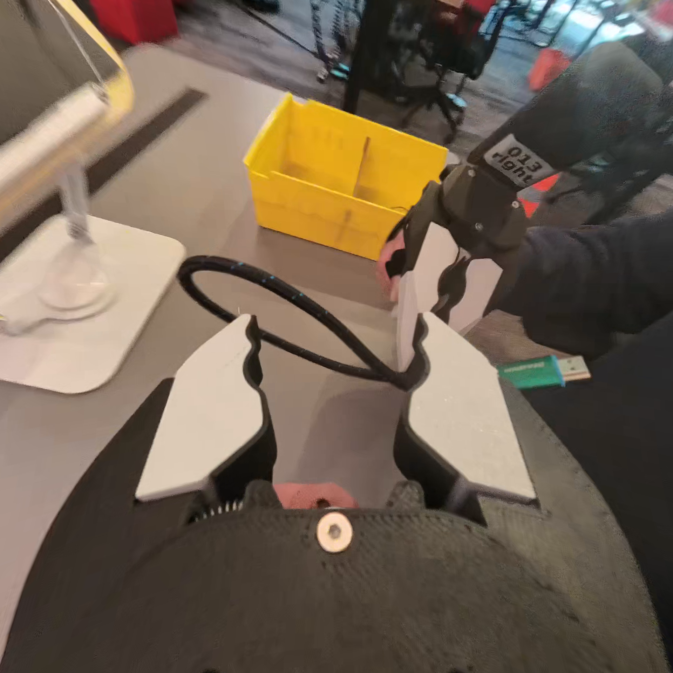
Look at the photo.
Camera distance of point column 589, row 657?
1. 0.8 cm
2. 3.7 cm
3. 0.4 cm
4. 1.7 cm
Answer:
2
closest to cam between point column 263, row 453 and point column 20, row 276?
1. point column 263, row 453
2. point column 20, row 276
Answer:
1
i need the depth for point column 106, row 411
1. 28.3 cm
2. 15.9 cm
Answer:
1
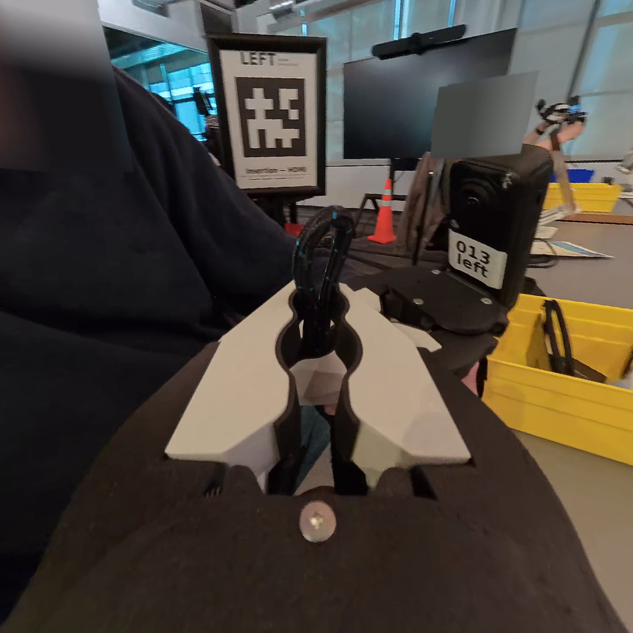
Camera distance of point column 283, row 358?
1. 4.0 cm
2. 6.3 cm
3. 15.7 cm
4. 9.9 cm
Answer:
4
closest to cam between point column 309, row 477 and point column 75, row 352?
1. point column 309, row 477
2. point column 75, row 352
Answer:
2
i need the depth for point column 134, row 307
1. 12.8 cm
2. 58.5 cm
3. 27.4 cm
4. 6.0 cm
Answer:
3
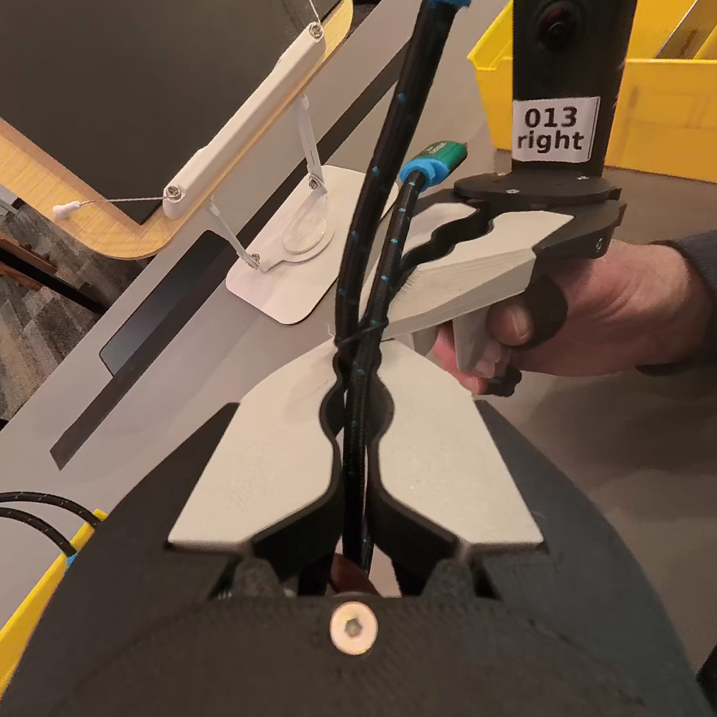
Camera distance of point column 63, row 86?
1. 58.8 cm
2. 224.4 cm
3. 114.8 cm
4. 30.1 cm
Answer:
4
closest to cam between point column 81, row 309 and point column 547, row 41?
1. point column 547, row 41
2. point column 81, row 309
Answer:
1
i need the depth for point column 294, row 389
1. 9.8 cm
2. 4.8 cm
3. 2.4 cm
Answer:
1
